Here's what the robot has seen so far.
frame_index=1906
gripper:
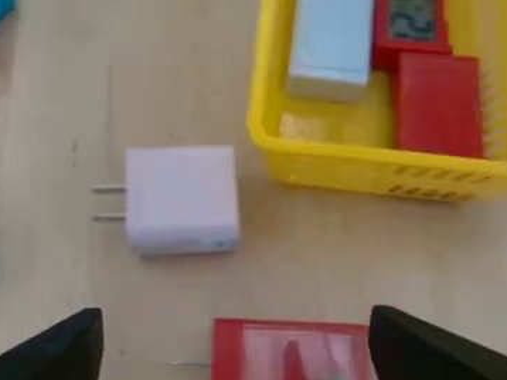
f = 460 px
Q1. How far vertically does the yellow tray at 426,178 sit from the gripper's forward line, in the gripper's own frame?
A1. up: 2.1 centimetres

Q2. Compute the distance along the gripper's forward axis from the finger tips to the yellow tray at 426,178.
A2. 7.0 centimetres

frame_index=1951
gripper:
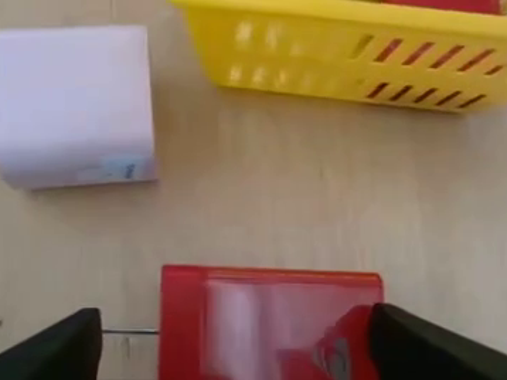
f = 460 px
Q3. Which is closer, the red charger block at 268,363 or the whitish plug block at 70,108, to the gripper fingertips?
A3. the red charger block

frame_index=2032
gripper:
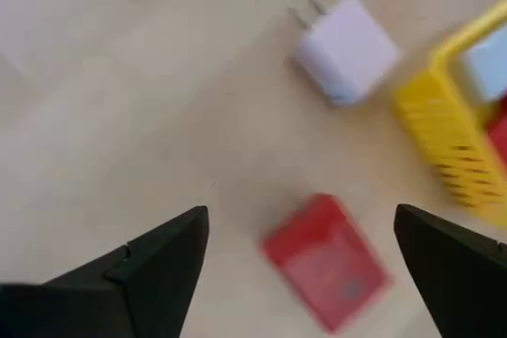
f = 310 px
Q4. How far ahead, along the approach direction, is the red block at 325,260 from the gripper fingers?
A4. 3.1 centimetres

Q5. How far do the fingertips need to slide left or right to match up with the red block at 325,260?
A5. right: 1.4 centimetres

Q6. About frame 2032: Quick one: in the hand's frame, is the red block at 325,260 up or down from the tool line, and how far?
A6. down: 4.2 centimetres

